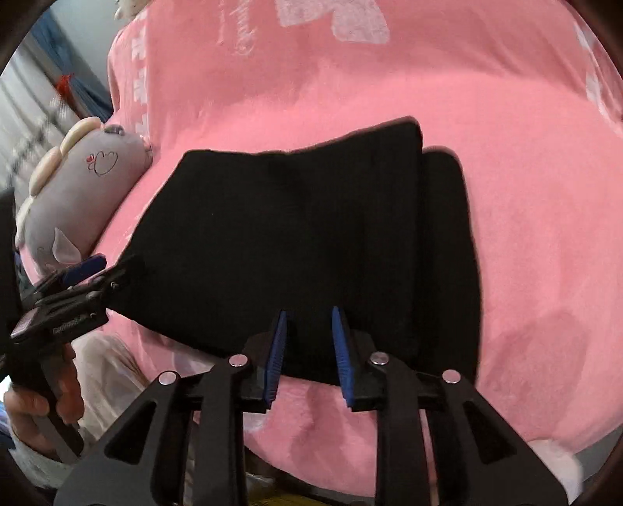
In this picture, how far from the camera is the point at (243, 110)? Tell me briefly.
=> Estimated at 424 millimeters.
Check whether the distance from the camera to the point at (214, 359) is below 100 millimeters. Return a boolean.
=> False
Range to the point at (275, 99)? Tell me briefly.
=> Looks like 397 millimeters.
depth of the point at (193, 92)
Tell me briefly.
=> 423 millimeters from the camera.
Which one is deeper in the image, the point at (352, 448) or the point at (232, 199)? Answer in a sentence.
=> The point at (232, 199) is the more distant one.
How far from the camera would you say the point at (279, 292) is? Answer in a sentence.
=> Its depth is about 154 millimeters.
